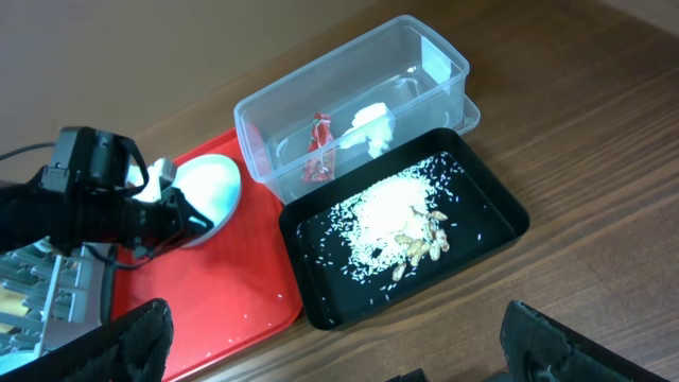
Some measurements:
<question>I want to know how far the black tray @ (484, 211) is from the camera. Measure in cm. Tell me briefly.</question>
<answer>That's 42.2 centimeters.</answer>
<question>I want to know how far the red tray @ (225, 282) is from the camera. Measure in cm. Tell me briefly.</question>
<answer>That's 48.9 centimeters.</answer>
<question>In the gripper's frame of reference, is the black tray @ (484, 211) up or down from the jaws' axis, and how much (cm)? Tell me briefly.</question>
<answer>It's 12.9 centimeters down.</answer>
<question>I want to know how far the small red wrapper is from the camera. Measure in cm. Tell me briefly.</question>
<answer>That's 45.8 centimeters.</answer>
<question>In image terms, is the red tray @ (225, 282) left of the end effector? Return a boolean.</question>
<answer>true</answer>
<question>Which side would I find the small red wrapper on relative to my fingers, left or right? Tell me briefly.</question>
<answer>left</answer>
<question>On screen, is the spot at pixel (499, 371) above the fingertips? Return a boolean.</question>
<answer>False.</answer>
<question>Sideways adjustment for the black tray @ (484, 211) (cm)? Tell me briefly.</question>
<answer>Should be 18.0 centimeters to the right.</answer>
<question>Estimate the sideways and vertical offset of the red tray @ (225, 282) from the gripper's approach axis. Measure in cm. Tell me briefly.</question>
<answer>Shift 16.0 centimeters to the left and 25.2 centimeters down.</answer>
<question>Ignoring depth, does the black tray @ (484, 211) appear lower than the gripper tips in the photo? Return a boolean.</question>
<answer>False.</answer>
